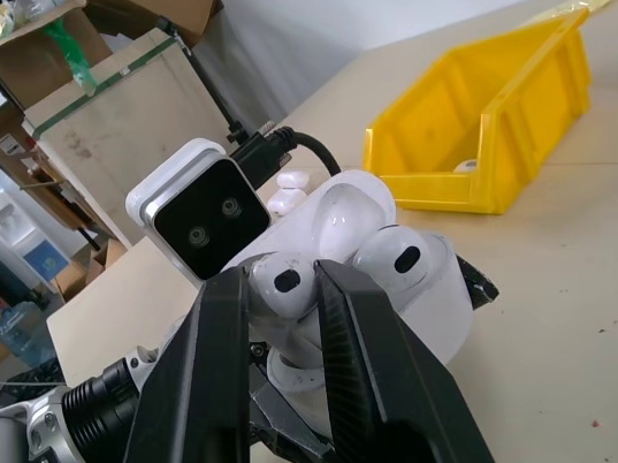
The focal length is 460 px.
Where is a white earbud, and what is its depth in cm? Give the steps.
Pixel: (394, 257)
Edge pixels: (372, 236), (419, 283)
Size in pixels = √((419 - 372)² + (283 - 236)²) = 66 px
Actual size ≈ 1.8 cm
Depth = focal length × actual size / size in pixels = 460 × 1.8 / 66 = 12.5 cm
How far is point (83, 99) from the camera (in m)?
1.089
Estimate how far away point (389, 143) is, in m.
0.411
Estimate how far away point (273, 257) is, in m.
0.103
